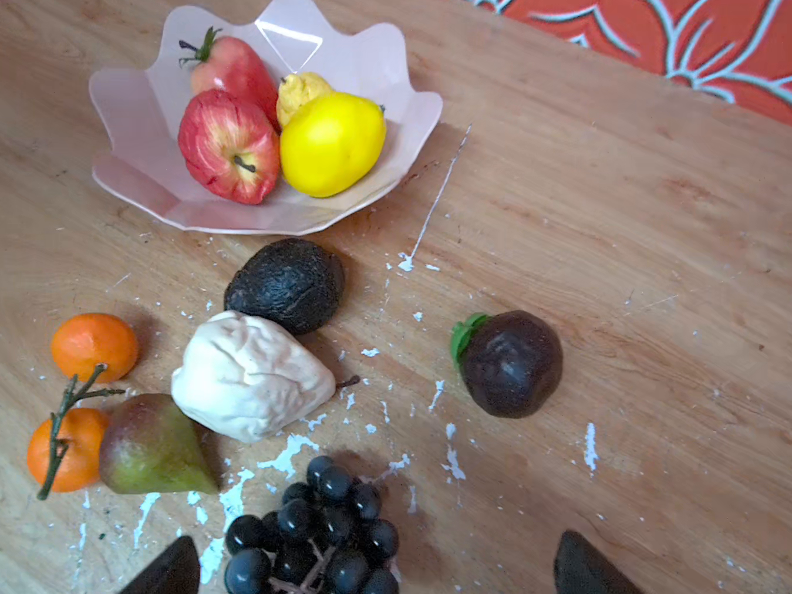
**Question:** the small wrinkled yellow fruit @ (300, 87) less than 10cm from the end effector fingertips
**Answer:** No.

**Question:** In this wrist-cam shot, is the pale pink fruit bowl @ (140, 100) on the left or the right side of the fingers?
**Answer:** Left.

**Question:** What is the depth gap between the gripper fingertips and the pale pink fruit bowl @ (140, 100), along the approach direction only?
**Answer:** Around 29.4cm.

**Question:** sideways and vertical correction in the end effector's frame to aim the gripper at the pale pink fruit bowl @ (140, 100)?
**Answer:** Left 19.5cm, up 10.1cm.

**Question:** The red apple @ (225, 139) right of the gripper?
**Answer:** No.

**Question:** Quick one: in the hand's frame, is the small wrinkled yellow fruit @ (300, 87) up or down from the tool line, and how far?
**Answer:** Up 10.9cm.

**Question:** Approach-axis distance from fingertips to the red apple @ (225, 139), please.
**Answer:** Around 23.1cm.

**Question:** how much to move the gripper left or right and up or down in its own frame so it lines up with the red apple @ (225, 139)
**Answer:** Left 10.8cm, up 7.6cm.

